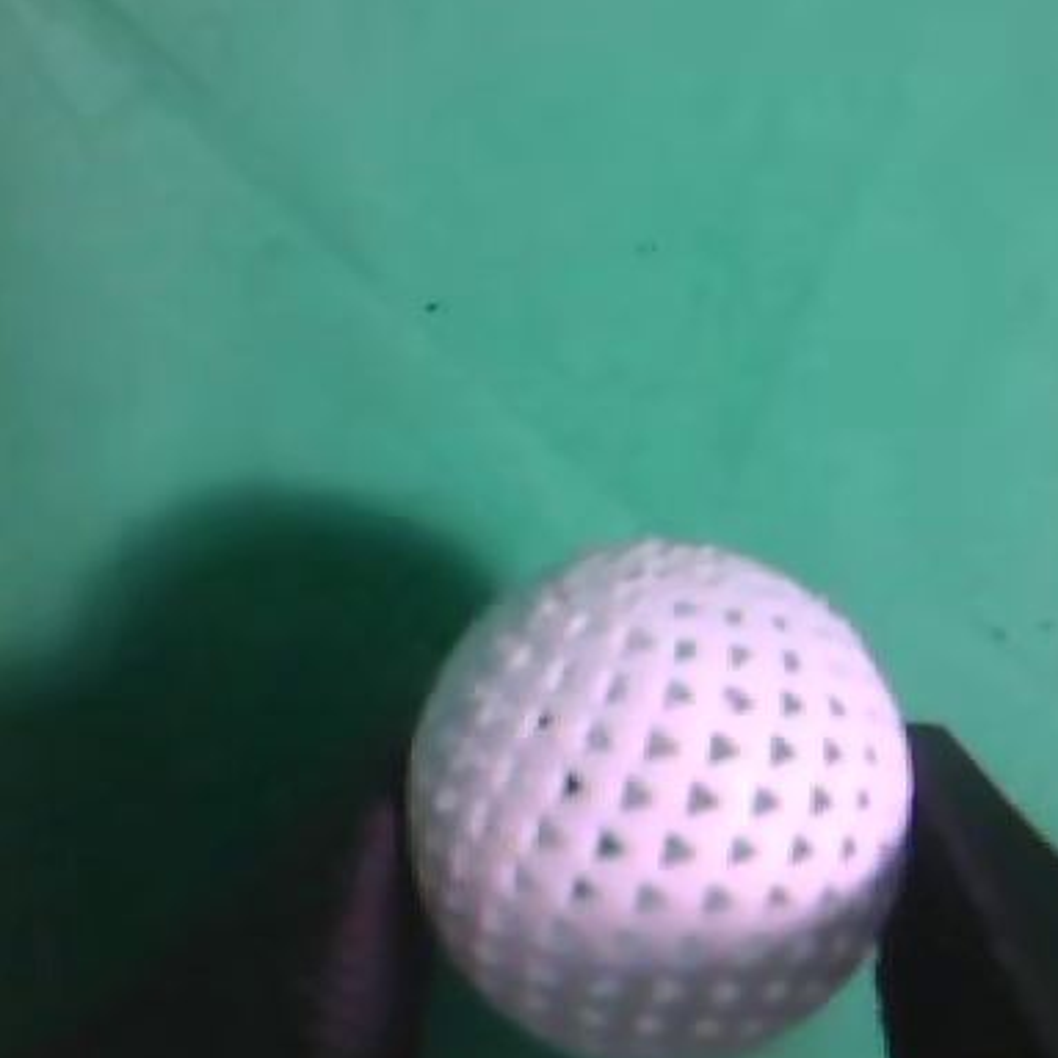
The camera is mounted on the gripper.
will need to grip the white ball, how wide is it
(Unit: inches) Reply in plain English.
To grasp the white ball, the gripper must open about 1.5 inches.

